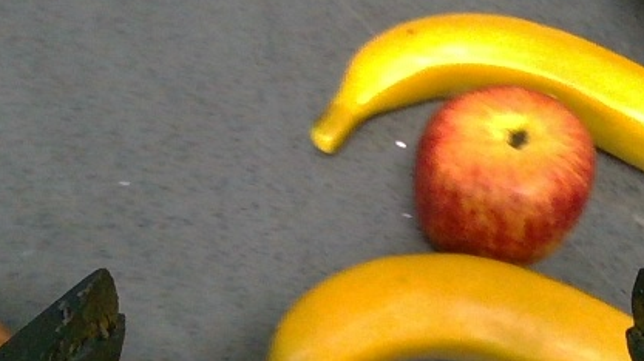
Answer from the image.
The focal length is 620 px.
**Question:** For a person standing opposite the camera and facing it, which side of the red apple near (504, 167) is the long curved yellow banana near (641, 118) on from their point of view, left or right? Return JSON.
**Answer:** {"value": "left"}

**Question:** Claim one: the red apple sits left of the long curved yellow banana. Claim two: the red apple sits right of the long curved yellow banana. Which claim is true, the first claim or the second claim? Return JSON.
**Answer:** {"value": "the first claim"}

